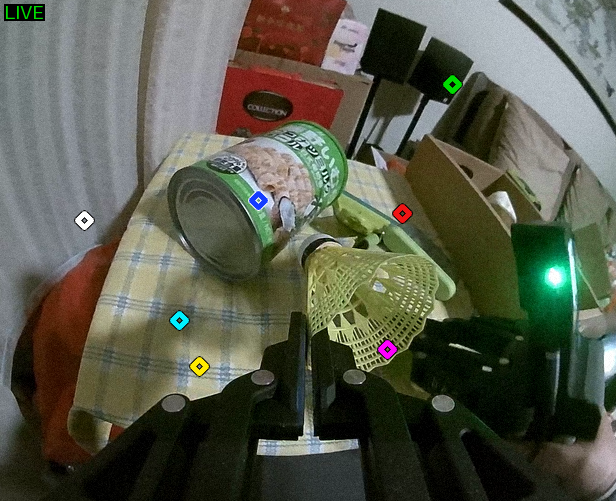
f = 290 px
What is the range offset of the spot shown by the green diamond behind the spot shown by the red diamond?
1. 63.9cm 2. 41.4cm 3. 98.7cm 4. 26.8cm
2
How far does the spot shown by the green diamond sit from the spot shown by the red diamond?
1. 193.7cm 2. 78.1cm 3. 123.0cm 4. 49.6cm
2
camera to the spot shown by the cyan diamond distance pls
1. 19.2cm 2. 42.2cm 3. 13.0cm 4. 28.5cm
1
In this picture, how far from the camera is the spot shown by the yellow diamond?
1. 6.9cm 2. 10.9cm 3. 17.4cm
3
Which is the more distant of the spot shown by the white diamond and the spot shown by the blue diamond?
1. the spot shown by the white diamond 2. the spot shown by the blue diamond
1
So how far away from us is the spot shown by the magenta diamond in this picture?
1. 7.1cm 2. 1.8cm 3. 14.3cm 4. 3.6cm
3
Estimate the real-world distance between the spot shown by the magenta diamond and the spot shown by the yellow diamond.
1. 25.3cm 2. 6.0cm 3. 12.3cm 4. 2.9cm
3
